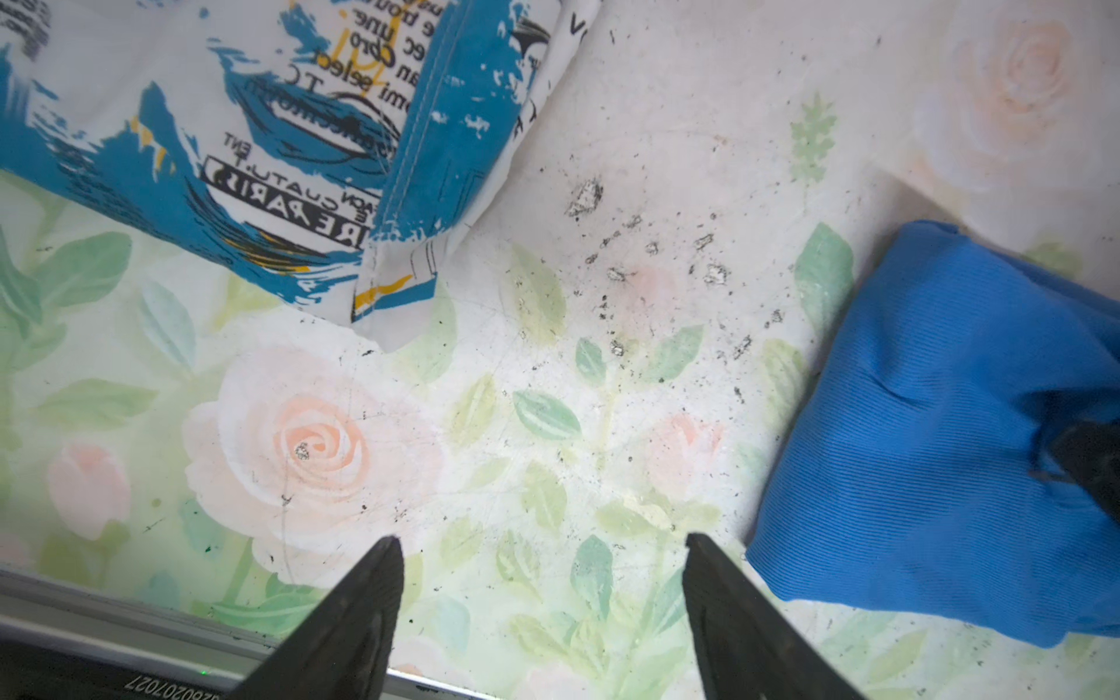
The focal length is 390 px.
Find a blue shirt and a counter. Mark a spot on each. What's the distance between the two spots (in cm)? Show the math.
Blue shirt: pixel (940, 424), depth ≈ 18.9 cm
Counter: pixel (546, 394), depth ≈ 18.7 cm
Offset across the image ≈ 19.0 cm
Depth offset = 18.9 − 18.7 = 0.2 cm
Total distance = √(offset across the image² + depth offset²) = √(19.0² + 0.2²) = 19.0 cm
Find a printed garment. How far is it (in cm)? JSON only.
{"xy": [242, 121], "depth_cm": 11.8}
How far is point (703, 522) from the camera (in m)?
0.21
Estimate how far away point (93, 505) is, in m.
0.17
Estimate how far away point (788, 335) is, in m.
0.19
